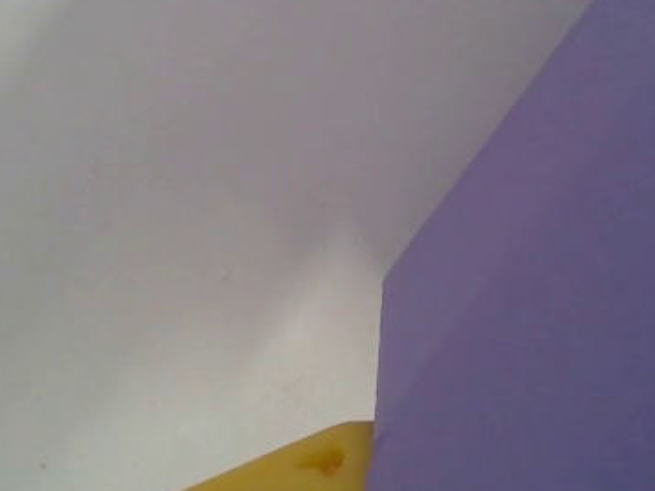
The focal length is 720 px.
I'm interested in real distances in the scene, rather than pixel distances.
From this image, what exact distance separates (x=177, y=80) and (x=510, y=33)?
0.322ft

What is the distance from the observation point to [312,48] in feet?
0.673

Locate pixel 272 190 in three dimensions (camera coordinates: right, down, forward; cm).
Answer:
(-1.6, -1.6, 21.0)

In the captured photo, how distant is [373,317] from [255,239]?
41mm

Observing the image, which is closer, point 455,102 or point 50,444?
point 455,102

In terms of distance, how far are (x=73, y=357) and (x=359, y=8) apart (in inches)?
5.28

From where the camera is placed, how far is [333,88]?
0.672 feet

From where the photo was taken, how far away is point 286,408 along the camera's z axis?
0.700 ft

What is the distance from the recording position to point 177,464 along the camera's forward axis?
219 millimetres

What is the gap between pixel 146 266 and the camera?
216 mm

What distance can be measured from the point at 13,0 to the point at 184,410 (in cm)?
13.4

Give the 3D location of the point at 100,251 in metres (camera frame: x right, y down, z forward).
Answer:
(-0.067, 0.002, 0.218)

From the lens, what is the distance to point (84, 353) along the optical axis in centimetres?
22.1

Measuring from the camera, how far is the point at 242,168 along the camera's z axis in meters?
0.210

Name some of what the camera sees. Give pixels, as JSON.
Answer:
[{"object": "purple card", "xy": [652, 264]}]

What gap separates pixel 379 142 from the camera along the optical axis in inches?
8.04
